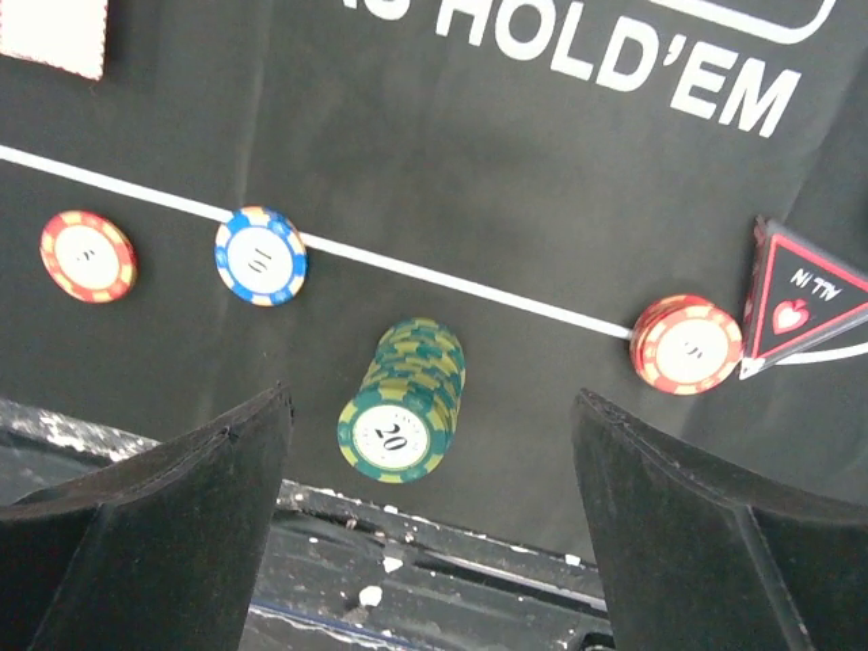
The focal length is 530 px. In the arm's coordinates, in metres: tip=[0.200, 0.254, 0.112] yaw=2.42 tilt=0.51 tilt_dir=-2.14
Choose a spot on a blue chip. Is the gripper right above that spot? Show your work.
Blue chip: at (261, 257)
Where the gripper would land: (449, 298)
Error right in the picture ≈ -0.081 m
Error up in the picture ≈ 0.019 m
Picture right, in the arm's axes = (cos(yaw), sin(yaw)) = (cos(2.42), sin(2.42)) = (-0.751, 0.661)
Picture up, in the arm's axes = (-sin(yaw), cos(yaw)) = (-0.661, -0.751)
Move = error right * picture right + error up * picture up = -0.081 * (-0.751, 0.661) + 0.019 * (-0.661, -0.751) = (0.048, -0.068) m
New position = tip + move = (0.200, 0.254) + (0.048, -0.068) = (0.248, 0.186) m
Length of the move = sqrt(0.048^2 + (-0.068)^2) = 0.083 m
Lined up (within 0.02 m)? 0.083 >= 0.02, so no
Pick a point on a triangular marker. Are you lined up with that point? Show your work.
Triangular marker: at (800, 290)
Where the gripper would land: (449, 298)
Error right in the picture ≈ 0.147 m
Error up in the picture ≈ 0.010 m
Picture right, in the arm's axes = (cos(yaw), sin(yaw)) = (cos(2.42), sin(2.42)) = (-0.751, 0.661)
Picture up, in the arm's axes = (-sin(yaw), cos(yaw)) = (-0.661, -0.751)
Move = error right * picture right + error up * picture up = 0.147 * (-0.751, 0.661) + 0.010 * (-0.661, -0.751) = (-0.117, 0.090) m
New position = tip + move = (0.200, 0.254) + (-0.117, 0.090) = (0.083, 0.344) m
Length of the move = sqrt((-0.117)^2 + 0.090^2) = 0.148 m
Lined up (within 0.02 m)? 0.148 >= 0.02, so no
